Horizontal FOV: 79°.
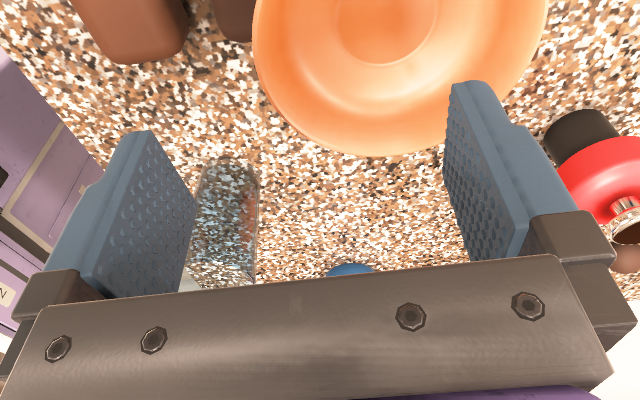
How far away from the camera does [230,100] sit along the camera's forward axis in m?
0.325

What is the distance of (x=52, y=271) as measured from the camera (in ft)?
0.285

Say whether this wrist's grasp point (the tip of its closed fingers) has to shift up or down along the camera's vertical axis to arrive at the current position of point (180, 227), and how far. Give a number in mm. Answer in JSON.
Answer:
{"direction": "down", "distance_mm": 25}

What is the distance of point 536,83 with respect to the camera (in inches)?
12.60

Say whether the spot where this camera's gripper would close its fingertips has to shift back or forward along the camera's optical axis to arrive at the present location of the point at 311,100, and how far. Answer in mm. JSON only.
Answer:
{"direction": "forward", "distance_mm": 60}

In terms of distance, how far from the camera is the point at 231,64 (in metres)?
0.300

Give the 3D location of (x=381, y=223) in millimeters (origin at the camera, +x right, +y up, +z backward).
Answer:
(73, -28, -460)

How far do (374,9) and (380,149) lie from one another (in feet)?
0.210

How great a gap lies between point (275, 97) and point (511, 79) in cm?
10.2

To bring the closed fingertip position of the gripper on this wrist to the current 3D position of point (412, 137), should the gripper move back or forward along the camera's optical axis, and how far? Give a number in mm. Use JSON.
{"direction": "forward", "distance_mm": 66}

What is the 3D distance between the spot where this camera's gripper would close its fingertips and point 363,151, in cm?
7.1

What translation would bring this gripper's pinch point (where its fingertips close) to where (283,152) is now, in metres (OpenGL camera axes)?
(-0.030, 0.029, -0.241)

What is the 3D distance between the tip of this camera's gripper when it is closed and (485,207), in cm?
6.0

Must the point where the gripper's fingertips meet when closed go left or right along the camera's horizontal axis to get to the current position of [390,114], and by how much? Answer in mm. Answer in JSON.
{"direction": "right", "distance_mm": 41}

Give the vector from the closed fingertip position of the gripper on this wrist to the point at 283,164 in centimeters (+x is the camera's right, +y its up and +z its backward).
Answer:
(-3.2, 1.9, -25.3)

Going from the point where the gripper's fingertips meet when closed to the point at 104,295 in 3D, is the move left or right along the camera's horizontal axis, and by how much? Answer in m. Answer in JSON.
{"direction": "left", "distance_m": 0.048}

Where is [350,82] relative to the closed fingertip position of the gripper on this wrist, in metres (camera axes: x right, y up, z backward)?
(0.020, 0.043, -0.066)

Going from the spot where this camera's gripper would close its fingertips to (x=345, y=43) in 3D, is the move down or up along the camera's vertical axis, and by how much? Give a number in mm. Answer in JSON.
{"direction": "up", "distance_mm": 59}

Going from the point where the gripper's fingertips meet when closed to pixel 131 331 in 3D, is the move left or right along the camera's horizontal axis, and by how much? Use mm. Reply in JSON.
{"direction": "left", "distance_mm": 28}
